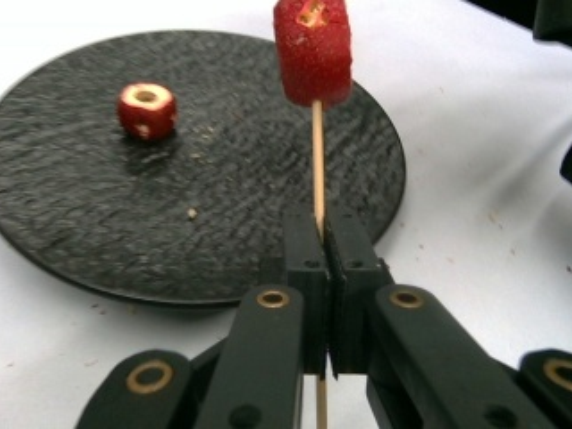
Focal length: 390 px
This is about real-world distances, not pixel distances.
* **range pixel (145,159) to pixel (342,365):** 15 cm
* **range pixel (351,190) to pixel (517,120):** 18 cm
* **range pixel (4,302) to pixel (521,322):** 22 cm
* **sensor-to-pixel (521,322) distance:** 18 cm
* **pixel (351,190) range from camera:** 19 cm
* **pixel (342,365) distance to camera:** 8 cm
* **distance camera to pixel (394,61):** 33 cm
